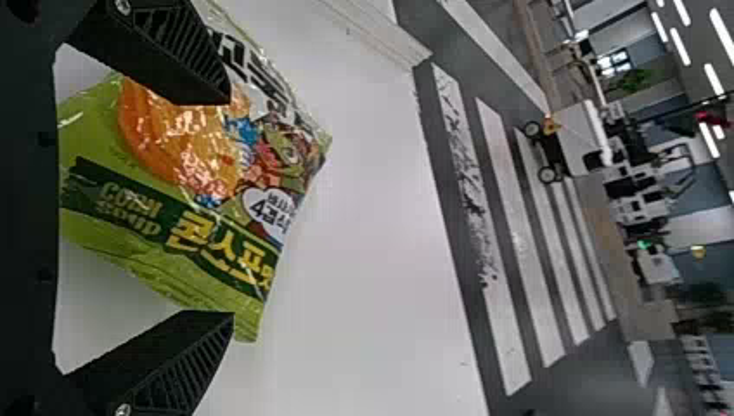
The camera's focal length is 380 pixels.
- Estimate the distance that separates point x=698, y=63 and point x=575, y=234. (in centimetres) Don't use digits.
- seven hundred eighteen centimetres
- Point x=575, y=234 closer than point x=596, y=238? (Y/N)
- Y
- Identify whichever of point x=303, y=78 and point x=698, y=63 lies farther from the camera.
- point x=698, y=63
